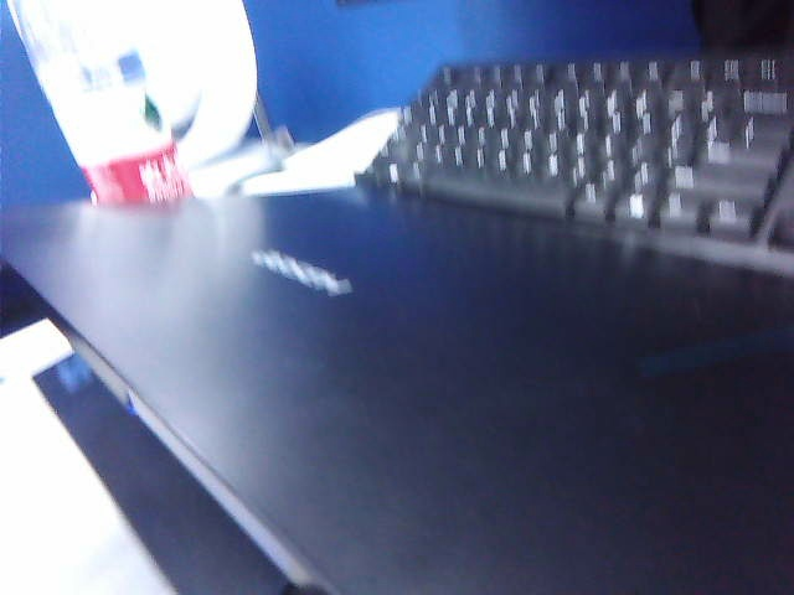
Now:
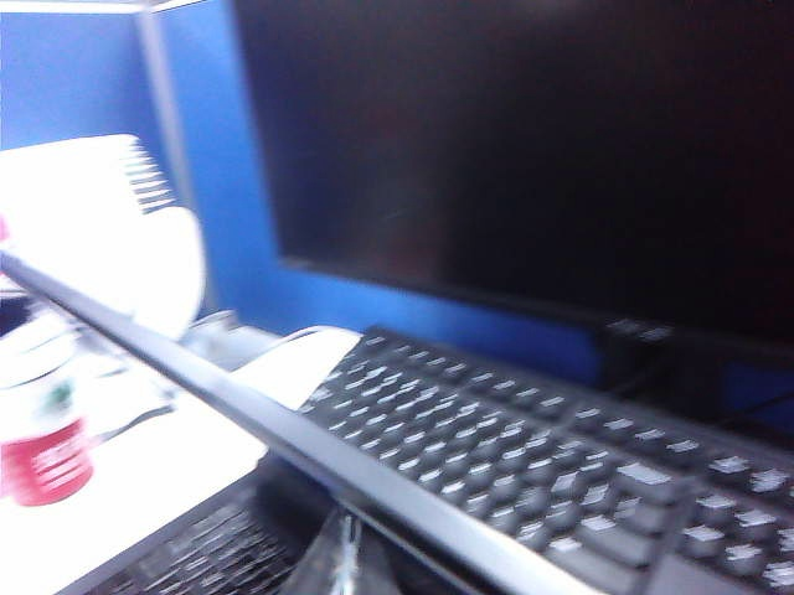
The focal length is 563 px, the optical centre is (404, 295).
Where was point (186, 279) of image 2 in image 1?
[242, 61]
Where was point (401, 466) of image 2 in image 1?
[491, 158]
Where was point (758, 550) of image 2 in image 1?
out of view
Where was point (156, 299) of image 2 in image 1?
[217, 77]
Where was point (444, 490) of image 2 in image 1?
[540, 163]
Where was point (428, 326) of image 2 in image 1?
hidden
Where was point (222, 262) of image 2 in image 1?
[271, 69]
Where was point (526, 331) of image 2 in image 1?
[608, 40]
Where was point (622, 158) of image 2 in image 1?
out of view
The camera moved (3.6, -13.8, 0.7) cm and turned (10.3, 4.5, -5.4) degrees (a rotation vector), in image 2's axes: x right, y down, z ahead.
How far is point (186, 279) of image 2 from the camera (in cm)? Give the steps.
Same point in image 1: (242, 61)
Lens distortion: small
With the camera's turn undone = (242, 61) rotated by (-10.3, -4.5, 5.4) degrees = (221, 153)
Parallax in y = 153 - 279 = -126 px
Pixels from centre = 153 - 295 = -142 px
Depth = (focal length * move down - pixels from centre * move ahead) / parallax = (563 * (-13.8) - (-142) * 0.7) / (-126) = (-7769.4 - (-99.4)) / (-126) = -7670 / (-126) = 60.9 cm
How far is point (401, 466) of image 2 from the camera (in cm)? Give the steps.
Same point in image 1: (491, 158)
Lens distortion: small
With the camera's turn undone = (491, 158) rotated by (-10.3, -4.5, 5.4) degrees = (452, 269)
Parallax in y = 269 - 466 = -197 px
Pixels from centre = 269 - 295 = -26 px
Depth = (focal length * move down - pixels from centre * move ahead) / parallax = (563 * (-13.8) - (-26) * 0.7) / (-197) = (-7769.4 - (-18.2)) / (-197) = -7751.2 / (-197) = 39.3 cm
